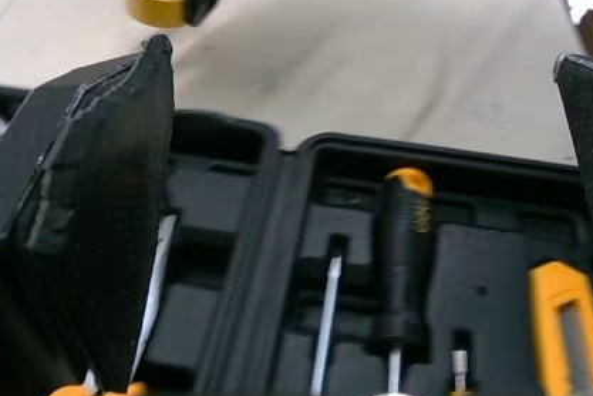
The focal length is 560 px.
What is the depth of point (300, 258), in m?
0.238
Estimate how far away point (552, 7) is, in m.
0.438
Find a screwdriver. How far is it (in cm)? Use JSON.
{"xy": [404, 235], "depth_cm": 23.9}
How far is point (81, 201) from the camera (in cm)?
6.0
